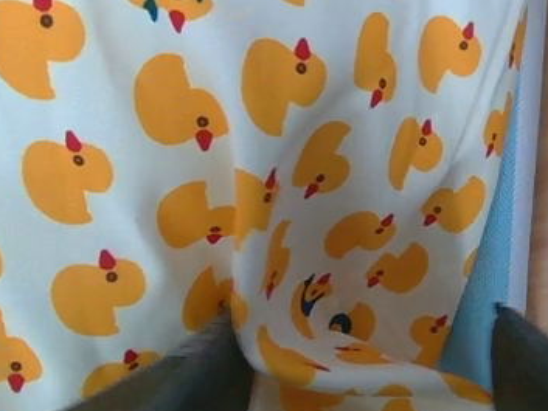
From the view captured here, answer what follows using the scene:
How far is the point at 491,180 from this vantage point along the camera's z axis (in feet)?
0.499

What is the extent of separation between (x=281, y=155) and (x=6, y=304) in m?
0.068

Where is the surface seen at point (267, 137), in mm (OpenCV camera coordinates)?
(-1, -14, 143)

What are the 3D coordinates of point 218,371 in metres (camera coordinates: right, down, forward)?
(-0.009, 0.028, 0.113)

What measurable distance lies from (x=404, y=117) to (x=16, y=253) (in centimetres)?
8.9

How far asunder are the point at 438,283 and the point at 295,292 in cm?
3.5

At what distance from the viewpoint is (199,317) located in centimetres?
15.0

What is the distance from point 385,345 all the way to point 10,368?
3.33 inches

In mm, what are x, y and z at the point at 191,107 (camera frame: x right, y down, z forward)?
(-16, -20, 146)

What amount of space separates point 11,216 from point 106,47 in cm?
4.1

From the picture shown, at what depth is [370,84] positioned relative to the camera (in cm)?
14.6

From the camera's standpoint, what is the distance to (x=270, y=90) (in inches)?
5.61

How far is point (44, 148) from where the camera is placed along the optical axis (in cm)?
15.0

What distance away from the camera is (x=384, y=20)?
145mm

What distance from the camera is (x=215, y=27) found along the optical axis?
144 millimetres

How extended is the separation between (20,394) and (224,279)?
5.2 centimetres

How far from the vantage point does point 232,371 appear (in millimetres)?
123

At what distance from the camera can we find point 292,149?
14.5 cm
